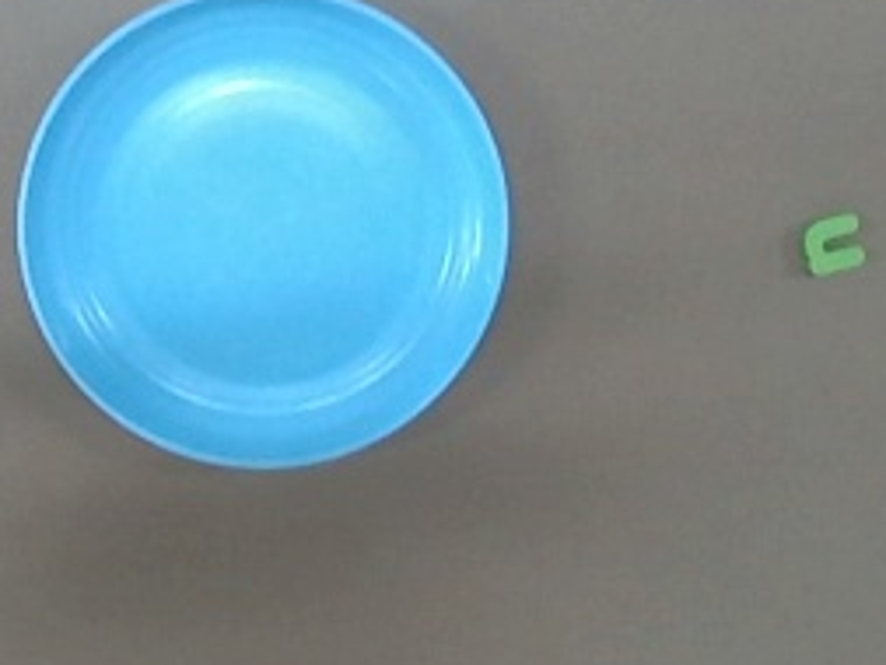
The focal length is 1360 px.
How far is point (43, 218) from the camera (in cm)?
55.0
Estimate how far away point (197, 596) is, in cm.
59.7
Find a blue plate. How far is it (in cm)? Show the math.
Position in the image: (264, 194)
Opposite edges: (19, 225), (506, 225)
Span in the image = 506 - 19 = 487 px
Real span ≈ 19.6 cm
Depth = focal length · real span / span in the image = 1360 · 19.6 / 487 = 54.7 cm
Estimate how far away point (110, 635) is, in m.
0.599
